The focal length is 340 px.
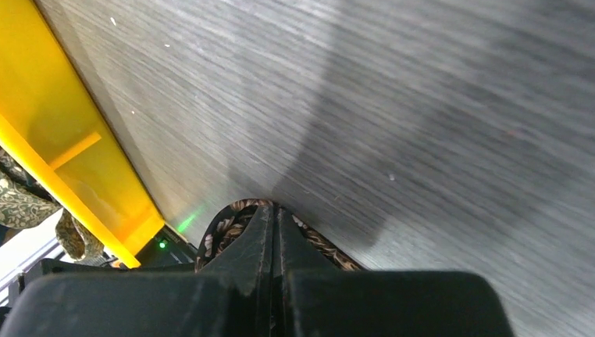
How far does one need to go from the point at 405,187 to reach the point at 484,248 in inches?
0.97

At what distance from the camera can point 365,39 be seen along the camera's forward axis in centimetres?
6.9

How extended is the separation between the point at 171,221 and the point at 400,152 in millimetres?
335

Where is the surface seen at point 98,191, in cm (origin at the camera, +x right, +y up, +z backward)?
(-16.6, -2.0, -27.3)

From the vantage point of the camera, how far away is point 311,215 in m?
0.138

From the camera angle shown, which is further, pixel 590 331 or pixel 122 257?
pixel 122 257

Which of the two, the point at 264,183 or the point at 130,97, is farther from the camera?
the point at 130,97

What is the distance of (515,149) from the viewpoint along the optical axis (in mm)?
65

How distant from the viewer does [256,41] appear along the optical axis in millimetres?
90

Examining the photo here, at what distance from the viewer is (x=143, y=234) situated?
0.354 metres

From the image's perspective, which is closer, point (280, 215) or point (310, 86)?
point (310, 86)

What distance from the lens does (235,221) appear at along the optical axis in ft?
0.489

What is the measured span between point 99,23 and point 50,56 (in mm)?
81

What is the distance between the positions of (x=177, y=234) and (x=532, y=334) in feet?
1.215

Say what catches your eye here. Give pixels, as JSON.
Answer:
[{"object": "tie", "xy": [220, 229]}]

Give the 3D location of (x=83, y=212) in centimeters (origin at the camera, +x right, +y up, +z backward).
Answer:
(-17.0, -3.5, -26.0)

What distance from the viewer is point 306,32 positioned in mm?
77

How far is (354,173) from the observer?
0.102 m
